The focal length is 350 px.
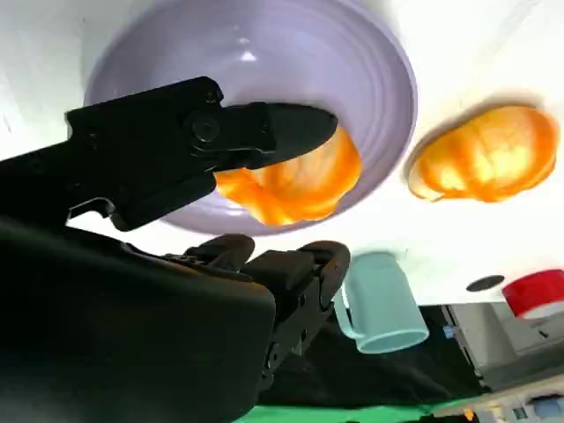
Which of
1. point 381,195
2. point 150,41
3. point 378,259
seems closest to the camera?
point 150,41

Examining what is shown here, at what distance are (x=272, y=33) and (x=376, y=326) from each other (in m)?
0.291

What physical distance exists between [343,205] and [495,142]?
11.5cm

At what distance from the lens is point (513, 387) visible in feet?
5.462

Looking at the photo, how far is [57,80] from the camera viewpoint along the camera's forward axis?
188mm

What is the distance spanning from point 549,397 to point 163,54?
7.782 ft

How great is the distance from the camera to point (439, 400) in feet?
2.872

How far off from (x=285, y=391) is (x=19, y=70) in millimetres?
753

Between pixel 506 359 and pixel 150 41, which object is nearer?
pixel 150 41

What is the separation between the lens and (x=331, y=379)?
0.806 metres

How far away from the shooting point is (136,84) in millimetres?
187

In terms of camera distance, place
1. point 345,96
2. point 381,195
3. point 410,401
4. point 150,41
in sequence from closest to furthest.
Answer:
point 150,41 < point 345,96 < point 381,195 < point 410,401

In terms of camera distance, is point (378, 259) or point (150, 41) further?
point (378, 259)

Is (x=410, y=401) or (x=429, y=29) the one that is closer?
(x=429, y=29)

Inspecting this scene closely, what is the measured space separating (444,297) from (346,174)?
0.452m

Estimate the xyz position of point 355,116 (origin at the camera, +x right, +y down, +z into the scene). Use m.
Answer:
(0.049, -0.066, 0.231)

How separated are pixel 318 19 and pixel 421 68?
8.0 centimetres

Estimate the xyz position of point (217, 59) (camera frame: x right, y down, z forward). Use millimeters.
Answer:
(-36, -86, 189)

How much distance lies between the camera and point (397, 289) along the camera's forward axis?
1.248ft

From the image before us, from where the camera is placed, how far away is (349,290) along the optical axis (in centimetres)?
39.1

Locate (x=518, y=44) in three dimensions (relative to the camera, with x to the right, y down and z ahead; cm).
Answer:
(14.6, -10.6, 21.1)

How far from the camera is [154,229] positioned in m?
0.303

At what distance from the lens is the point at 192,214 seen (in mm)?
271
